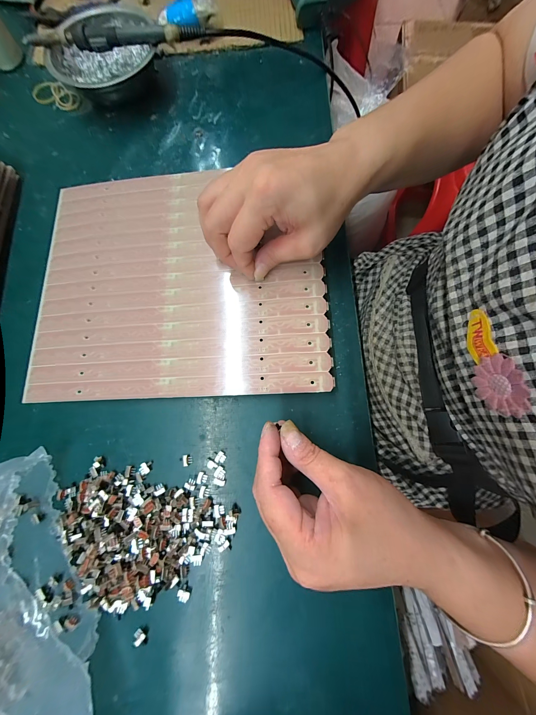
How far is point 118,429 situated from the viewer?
0.231 meters

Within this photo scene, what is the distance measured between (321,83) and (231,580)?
533 mm

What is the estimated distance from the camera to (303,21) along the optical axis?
1.078ft

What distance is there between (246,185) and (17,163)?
12.77 inches

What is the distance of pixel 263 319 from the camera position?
23.2 cm

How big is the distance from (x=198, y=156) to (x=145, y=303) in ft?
0.637

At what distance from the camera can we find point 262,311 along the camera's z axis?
0.767 ft

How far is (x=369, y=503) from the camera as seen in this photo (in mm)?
145

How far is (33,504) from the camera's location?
216mm

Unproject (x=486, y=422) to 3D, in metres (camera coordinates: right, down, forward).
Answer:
(0.157, 0.047, 0.182)

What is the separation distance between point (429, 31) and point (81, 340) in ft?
4.403

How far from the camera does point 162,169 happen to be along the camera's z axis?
0.968 feet

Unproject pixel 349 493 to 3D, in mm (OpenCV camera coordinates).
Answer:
(48, 79, 148)

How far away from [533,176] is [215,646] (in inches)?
15.01

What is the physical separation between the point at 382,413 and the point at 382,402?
1.5cm

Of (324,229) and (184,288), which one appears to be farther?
(184,288)

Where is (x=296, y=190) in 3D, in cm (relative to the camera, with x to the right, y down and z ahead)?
(1.9, -11.0, 16.8)

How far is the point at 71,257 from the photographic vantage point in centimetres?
26.7

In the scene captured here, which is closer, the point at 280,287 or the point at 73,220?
the point at 280,287

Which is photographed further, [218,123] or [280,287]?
[218,123]

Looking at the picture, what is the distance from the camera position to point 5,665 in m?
0.188
